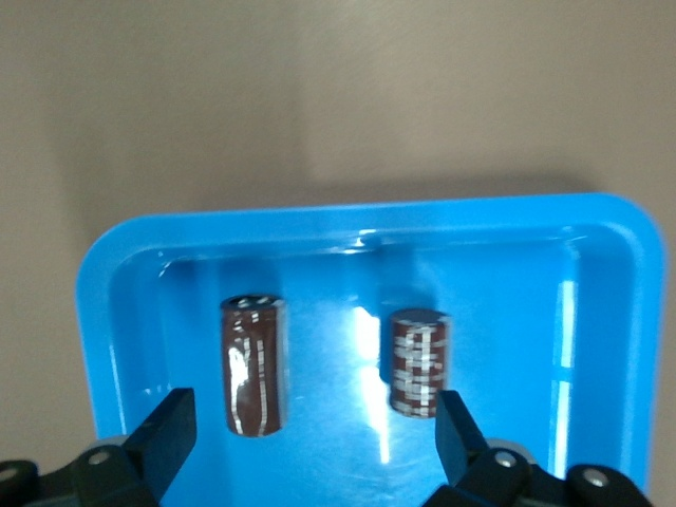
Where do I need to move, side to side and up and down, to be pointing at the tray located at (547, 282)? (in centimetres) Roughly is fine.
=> right 12 centimeters, up 4 centimeters
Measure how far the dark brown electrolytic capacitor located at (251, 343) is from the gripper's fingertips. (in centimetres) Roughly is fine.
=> ~4 centimeters
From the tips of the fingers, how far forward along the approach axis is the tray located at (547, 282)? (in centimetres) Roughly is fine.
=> ~5 centimeters
